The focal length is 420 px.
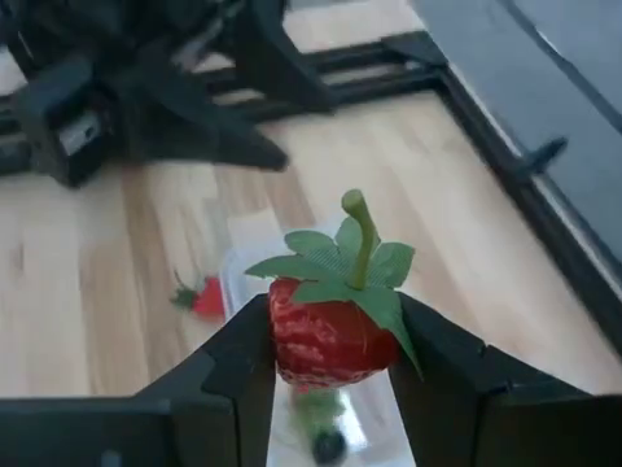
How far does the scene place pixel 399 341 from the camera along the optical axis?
86 mm

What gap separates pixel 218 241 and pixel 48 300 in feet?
0.463

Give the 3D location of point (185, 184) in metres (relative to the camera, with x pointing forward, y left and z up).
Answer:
(0.384, 0.116, 0.045)

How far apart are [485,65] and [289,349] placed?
2052 mm

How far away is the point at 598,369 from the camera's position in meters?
0.339

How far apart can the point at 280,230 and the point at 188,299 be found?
0.098 m

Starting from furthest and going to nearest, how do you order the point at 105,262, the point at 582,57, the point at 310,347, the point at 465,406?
1. the point at 582,57
2. the point at 105,262
3. the point at 310,347
4. the point at 465,406

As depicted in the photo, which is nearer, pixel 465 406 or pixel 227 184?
pixel 465 406

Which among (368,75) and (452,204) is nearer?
(452,204)

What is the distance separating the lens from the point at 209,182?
15.28 inches

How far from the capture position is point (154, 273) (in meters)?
0.339

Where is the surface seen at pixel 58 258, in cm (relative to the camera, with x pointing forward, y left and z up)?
(33.6, 21.0, -2.1)

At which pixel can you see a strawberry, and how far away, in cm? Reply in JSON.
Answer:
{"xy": [329, 330], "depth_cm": 8.7}

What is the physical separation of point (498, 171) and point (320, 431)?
29.9cm

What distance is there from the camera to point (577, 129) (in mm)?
1709

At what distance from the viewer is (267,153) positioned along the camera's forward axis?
216mm

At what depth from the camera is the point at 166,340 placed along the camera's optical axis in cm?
31.4

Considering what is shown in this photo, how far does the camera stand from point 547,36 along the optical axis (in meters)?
1.983
